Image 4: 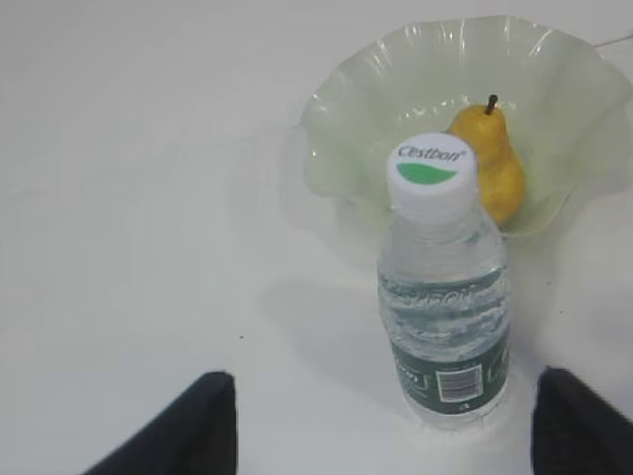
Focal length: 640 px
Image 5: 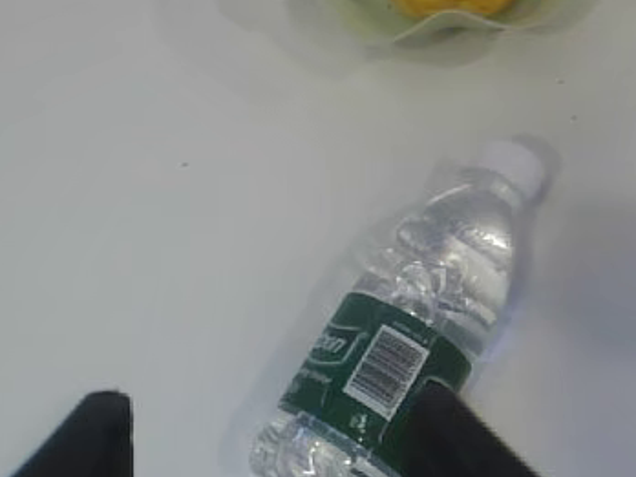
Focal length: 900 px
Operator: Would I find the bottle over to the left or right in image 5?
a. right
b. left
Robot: a.
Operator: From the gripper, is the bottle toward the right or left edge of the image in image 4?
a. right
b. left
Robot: a.
